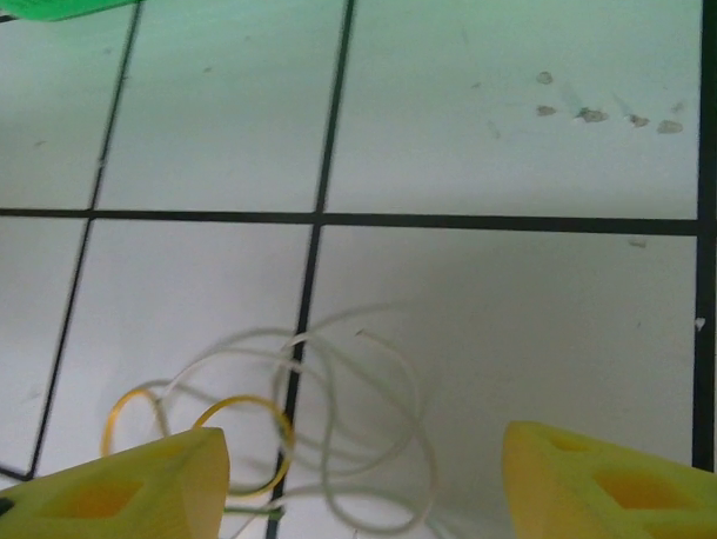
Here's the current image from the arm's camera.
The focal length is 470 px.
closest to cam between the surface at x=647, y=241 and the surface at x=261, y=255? surface at x=647, y=241
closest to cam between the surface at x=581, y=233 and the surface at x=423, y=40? surface at x=581, y=233
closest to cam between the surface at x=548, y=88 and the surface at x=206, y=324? surface at x=548, y=88
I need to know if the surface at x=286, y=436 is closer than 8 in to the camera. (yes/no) Yes
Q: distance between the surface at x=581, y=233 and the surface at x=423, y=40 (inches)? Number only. 3.0
